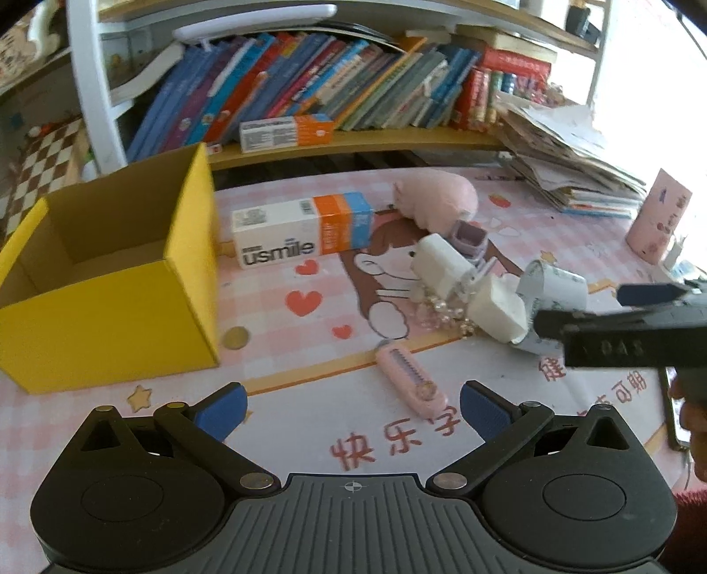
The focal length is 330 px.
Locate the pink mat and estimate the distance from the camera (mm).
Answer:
(309,442), 226 mm

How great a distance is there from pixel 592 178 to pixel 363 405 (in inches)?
22.14

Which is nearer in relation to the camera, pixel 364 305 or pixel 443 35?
pixel 364 305

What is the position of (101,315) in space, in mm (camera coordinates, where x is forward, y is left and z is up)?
(181, 177, -7)

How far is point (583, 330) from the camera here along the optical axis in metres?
0.13

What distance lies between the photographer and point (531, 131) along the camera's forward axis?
17.34 inches

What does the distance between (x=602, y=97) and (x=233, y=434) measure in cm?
92.1

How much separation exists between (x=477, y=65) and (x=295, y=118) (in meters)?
0.40

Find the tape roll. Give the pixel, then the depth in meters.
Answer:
(555,287), 0.231 meters

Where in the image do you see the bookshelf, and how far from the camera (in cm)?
[354, 139], 52.3 cm

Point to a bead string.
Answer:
(442,311)

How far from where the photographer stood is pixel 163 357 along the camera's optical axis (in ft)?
0.76

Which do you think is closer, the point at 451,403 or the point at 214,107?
the point at 451,403

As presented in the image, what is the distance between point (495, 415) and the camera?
10.2cm

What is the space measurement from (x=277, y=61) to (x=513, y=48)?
479 millimetres

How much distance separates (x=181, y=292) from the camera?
19.4 centimetres

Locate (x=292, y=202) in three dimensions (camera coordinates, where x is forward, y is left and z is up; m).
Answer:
(0.340, 0.067, 0.110)

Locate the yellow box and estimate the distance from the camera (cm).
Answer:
[111,283], 16.7 cm

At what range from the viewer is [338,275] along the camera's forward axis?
34.5 cm

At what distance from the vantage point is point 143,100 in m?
0.39

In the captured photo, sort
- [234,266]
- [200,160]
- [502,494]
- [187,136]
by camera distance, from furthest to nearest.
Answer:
[187,136] → [234,266] → [200,160] → [502,494]

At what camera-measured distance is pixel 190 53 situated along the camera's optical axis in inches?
14.05
